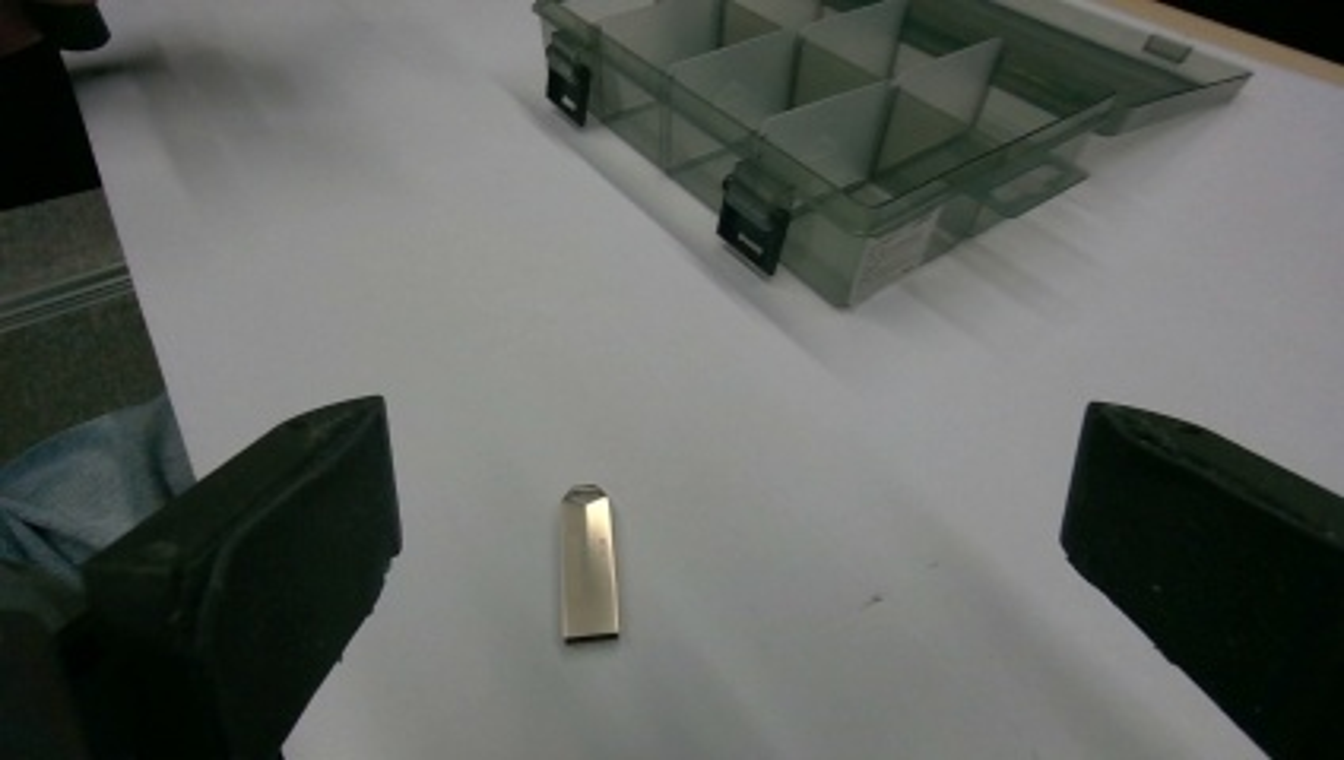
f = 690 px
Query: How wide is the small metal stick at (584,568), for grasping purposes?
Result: 1.3 cm.
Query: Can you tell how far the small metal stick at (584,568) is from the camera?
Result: 16.2 cm.
